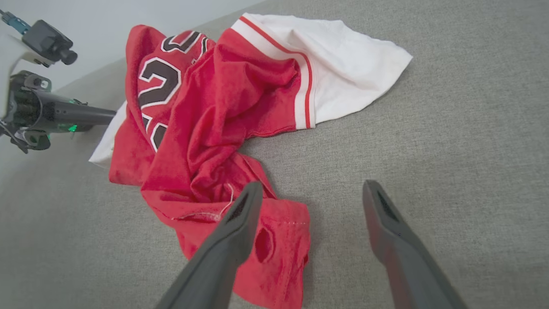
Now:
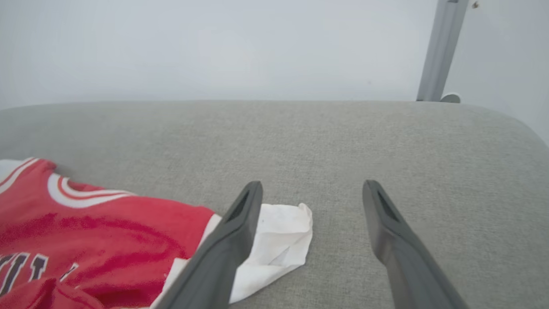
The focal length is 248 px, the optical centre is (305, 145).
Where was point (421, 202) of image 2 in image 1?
[399, 28]
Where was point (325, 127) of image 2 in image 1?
[304, 0]
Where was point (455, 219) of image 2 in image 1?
[431, 31]
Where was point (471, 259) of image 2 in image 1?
[447, 55]
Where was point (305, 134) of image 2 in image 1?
[287, 12]
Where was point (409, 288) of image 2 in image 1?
on the gripper
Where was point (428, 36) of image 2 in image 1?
out of view
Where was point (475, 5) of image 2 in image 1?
out of view
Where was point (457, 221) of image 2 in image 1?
[433, 32]
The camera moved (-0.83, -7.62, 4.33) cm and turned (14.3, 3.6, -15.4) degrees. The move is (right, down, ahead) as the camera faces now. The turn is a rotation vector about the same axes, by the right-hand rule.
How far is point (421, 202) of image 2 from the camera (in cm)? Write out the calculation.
Same point in image 1: (399, 28)
Lens distortion: small
Without the rotation = (399, 28) rotated by (-14.3, -3.6, 15.4) degrees = (393, 122)
Shift in y = 122 - 202 = -80 px
Pixels from centre = 122 - 145 = -23 px
Depth = (focal length · move down - pixels from centre · move ahead) / shift = (248 · (-7.62) - (-23) · 4.33) / (-80) = (-1889.76 - (-99.59)) / (-80) = -1790.17 / (-80) = 22.4 cm
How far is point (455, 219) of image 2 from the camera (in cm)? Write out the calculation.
Same point in image 1: (431, 31)
Lens distortion: small
Without the rotation = (431, 31) rotated by (-14.3, -3.6, 15.4) degrees = (421, 132)
Shift in y = 132 - 219 = -87 px
Pixels from centre = 132 - 145 = -13 px
Depth = (focal length · move down - pixels from centre · move ahead) / shift = (248 · (-7.62) - (-13) · 4.33) / (-87) = (-1889.76 - (-56.29)) / (-87) = -1833.47 / (-87) = 21.1 cm
